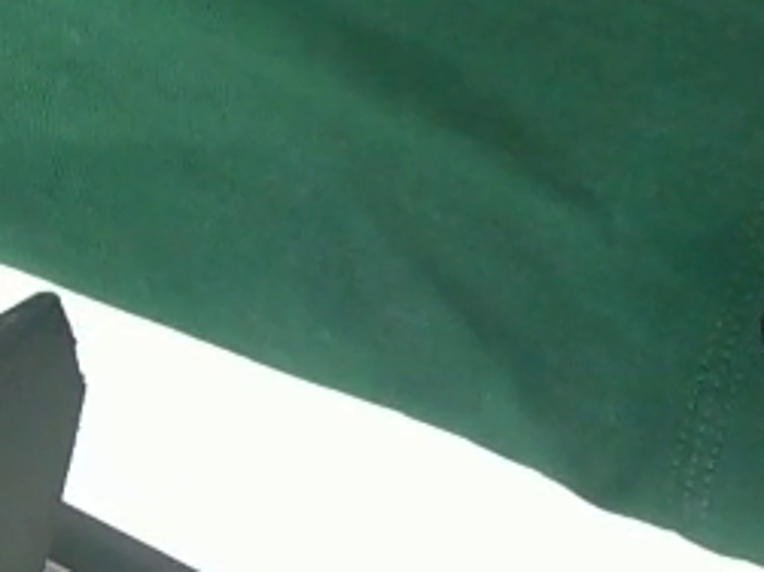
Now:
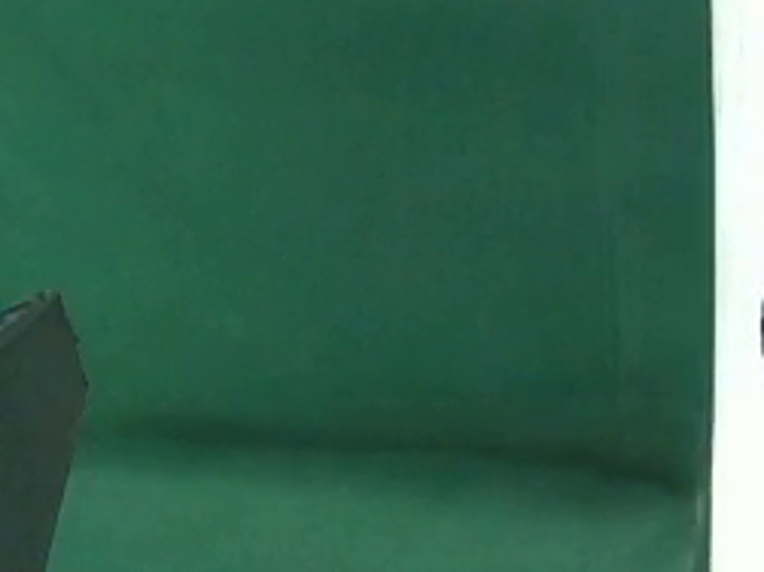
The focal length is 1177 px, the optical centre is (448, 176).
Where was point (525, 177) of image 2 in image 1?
out of view
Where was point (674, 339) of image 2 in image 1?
out of view
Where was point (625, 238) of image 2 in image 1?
out of view
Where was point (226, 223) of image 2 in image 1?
out of view
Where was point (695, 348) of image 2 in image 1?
out of view
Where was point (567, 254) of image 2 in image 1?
out of view
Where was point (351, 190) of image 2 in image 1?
out of view
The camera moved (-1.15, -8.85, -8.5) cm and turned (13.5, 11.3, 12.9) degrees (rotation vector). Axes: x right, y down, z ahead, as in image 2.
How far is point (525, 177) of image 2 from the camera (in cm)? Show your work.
In image 1: out of view, so can't triangulate
Depth ≈ 25.5 cm
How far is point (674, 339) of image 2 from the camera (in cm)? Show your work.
In image 1: out of view, so can't triangulate
Depth ≈ 25.4 cm
